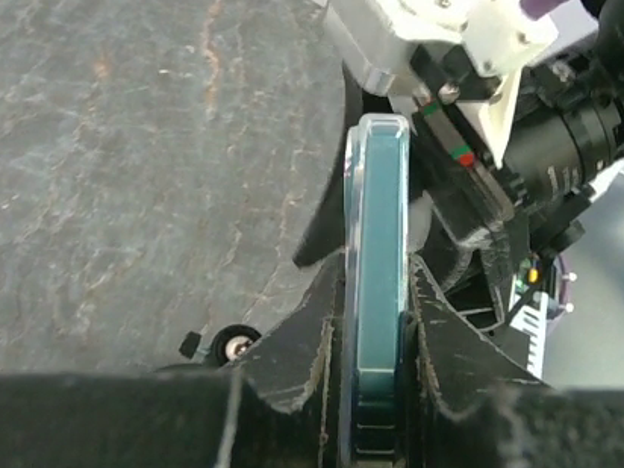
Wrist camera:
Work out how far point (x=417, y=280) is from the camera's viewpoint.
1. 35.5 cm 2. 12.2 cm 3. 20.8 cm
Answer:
2
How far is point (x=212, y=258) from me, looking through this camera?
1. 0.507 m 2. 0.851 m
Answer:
1
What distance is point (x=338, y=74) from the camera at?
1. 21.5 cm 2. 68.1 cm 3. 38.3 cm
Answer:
2
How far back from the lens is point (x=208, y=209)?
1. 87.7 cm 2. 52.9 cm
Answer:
2
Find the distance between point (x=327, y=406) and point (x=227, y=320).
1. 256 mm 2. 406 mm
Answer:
2
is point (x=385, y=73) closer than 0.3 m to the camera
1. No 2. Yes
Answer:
2
